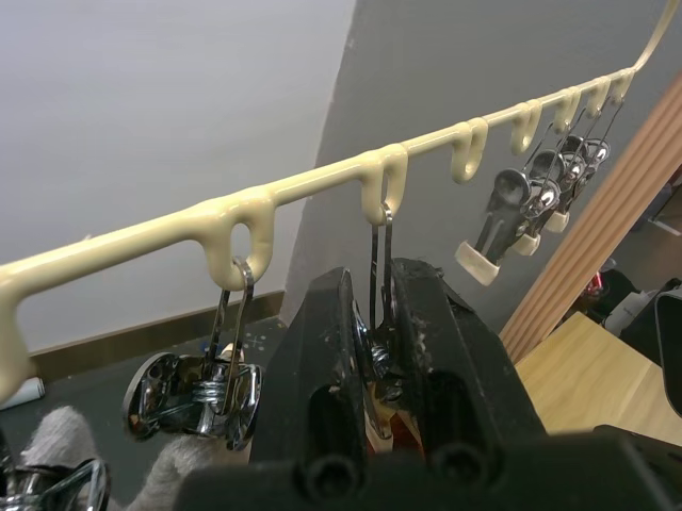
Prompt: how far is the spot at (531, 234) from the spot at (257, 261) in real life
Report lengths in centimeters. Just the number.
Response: 14.1

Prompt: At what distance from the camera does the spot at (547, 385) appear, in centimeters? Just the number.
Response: 41.4

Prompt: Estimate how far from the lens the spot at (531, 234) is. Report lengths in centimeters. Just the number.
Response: 19.0

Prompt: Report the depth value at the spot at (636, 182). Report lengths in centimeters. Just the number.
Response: 39.1

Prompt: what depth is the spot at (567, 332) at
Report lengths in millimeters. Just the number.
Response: 498

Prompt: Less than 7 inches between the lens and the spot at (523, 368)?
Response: No.

